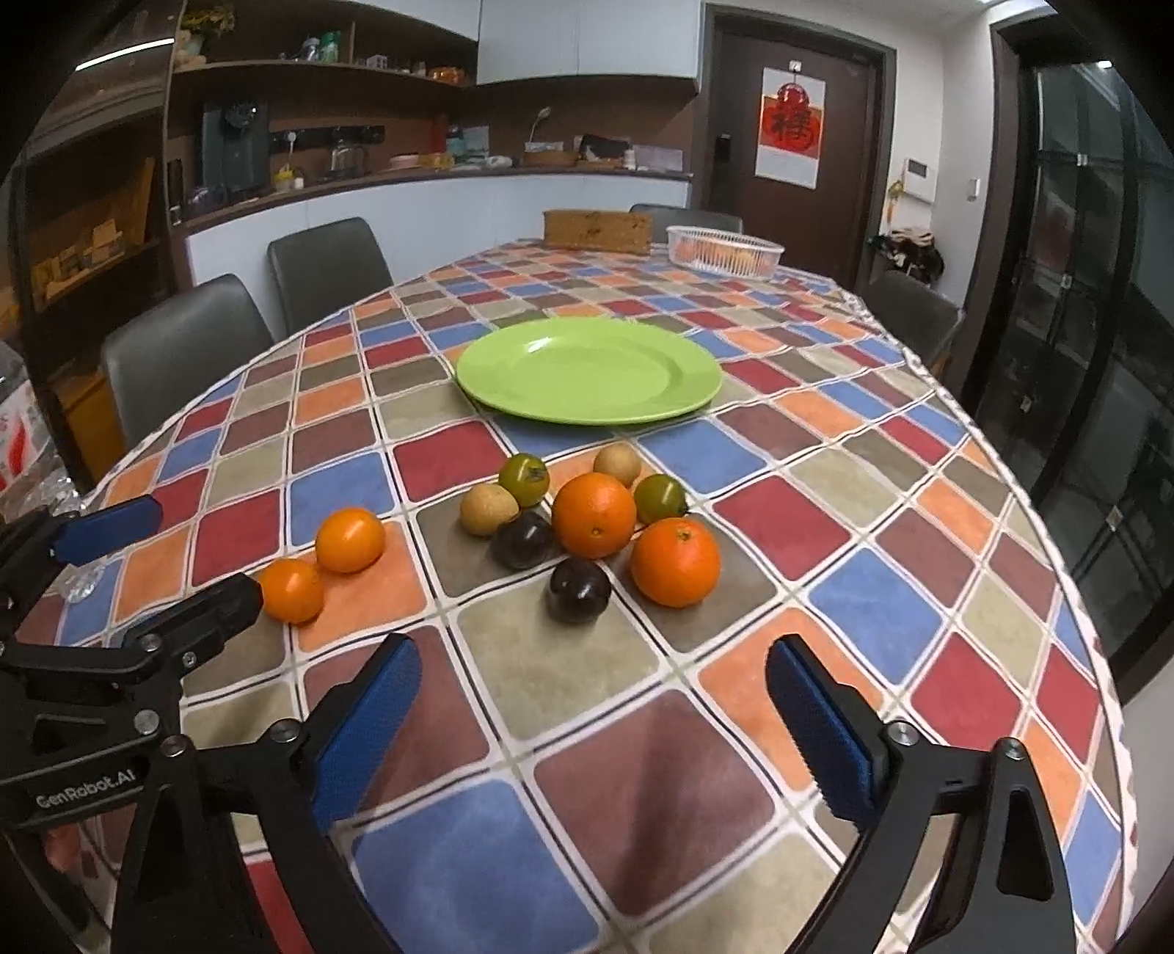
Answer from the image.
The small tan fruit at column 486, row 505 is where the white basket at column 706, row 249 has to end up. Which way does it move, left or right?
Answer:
left
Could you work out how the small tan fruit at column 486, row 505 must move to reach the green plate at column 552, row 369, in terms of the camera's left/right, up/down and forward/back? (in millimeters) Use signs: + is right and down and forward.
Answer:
[+16, -117, +161]
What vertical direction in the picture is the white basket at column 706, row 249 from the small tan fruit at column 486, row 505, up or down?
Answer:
up
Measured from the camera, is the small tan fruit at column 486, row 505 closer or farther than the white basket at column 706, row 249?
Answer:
closer
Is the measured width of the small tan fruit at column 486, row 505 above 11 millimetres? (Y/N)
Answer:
Y
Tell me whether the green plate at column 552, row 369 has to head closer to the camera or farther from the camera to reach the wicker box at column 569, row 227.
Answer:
farther
